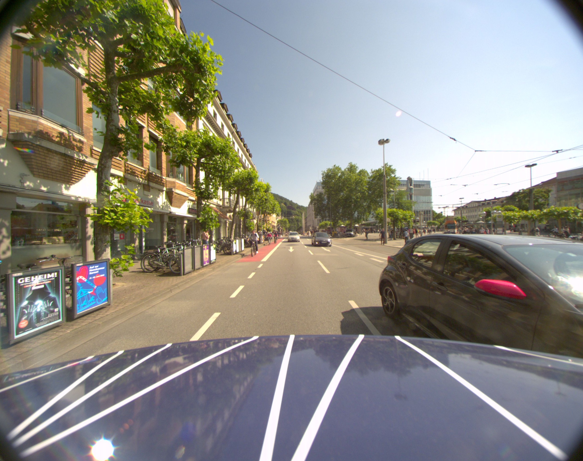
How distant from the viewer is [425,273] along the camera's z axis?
3804mm

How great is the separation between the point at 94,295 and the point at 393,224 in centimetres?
3584

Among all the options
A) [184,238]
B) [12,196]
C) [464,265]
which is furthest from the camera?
[184,238]

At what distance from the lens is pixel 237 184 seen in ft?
52.5

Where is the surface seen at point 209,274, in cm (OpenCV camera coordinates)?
(-331, 167, 814)

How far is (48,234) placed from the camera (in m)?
7.15

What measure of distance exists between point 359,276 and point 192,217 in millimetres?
14017

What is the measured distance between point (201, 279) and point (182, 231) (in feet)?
32.5

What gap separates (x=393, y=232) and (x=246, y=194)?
3051 centimetres

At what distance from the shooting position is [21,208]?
7.18 metres

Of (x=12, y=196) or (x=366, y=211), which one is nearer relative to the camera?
(x=12, y=196)

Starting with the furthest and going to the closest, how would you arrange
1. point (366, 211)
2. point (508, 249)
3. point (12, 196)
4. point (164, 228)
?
point (366, 211), point (508, 249), point (164, 228), point (12, 196)

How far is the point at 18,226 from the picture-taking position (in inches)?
307

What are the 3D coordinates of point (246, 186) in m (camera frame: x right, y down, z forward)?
(-3.67, -3.69, 16.32)

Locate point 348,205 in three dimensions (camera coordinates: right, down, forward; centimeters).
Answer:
(1185, -581, 4361)

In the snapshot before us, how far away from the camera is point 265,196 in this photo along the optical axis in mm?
22082

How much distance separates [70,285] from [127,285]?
3.35 meters

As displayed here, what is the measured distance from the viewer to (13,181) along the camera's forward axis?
240 inches

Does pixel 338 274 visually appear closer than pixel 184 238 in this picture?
Yes

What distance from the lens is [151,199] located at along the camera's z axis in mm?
12137

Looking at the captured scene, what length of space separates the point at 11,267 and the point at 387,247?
2516cm

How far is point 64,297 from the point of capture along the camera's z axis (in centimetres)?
341

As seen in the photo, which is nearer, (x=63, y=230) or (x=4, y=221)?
(x=4, y=221)
